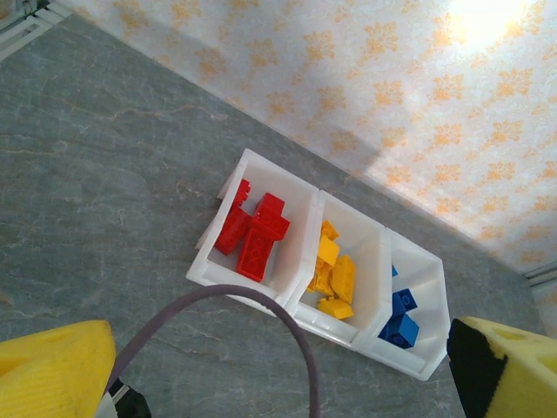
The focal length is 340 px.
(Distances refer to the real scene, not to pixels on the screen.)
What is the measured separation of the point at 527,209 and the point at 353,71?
490mm

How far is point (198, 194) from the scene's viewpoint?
0.48 meters

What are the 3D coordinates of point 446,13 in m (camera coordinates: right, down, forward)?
(0.244, -0.279, 0.481)

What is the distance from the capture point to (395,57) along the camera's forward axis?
53.6 cm

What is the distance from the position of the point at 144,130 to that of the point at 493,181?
0.66 m

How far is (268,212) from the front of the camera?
460mm

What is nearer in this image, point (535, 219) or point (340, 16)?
point (340, 16)

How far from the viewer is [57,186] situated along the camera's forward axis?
389 mm

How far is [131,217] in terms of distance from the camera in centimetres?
41.4

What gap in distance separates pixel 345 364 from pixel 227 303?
0.18 meters

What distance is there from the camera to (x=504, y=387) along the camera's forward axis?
7.1cm

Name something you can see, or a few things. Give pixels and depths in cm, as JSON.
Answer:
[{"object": "containers", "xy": [288, 301], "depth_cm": 40.5}]

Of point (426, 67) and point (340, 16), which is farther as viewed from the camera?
point (426, 67)

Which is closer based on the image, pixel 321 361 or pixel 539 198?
pixel 321 361

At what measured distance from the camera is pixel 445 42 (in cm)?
50.8

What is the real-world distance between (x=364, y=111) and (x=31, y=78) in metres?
0.51

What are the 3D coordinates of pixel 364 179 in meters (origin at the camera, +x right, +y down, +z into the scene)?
(0.186, -0.062, 0.708)

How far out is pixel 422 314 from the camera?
1.702 ft
